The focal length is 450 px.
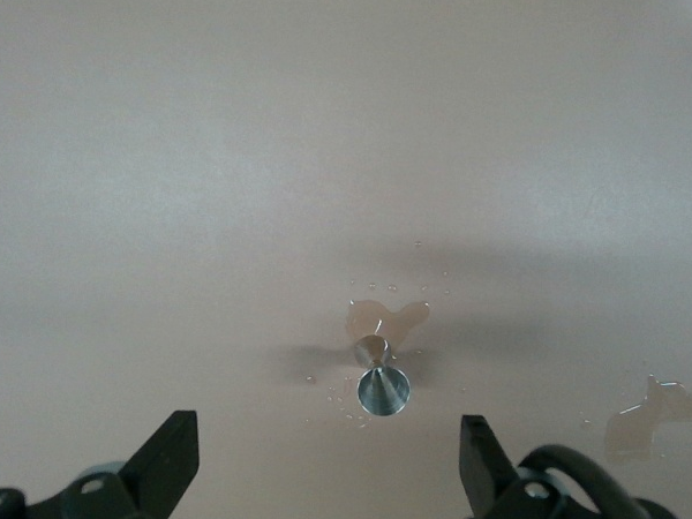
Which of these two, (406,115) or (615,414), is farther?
(615,414)

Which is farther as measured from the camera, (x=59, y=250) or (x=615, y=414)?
(x=615, y=414)

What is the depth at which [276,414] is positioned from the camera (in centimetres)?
52.1

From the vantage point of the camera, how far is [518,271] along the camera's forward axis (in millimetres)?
513

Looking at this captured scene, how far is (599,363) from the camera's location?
52.5 cm

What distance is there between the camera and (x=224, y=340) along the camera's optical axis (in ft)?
1.679

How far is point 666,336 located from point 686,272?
80mm

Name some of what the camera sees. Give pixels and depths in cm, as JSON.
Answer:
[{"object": "measure", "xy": [381, 377], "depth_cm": 41.0}]

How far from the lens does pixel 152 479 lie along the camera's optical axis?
11.9 centimetres

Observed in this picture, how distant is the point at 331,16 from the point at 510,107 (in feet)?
0.724

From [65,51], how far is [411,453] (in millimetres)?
592

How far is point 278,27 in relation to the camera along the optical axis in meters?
0.486

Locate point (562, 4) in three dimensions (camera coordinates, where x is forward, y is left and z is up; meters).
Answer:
(0.490, -0.240, 0.283)

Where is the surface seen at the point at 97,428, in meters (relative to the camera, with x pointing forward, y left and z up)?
(0.517, 0.288, -0.196)

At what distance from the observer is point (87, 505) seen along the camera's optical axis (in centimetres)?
9.8

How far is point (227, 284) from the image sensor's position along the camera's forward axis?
0.507 meters

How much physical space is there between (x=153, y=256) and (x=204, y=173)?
0.109m
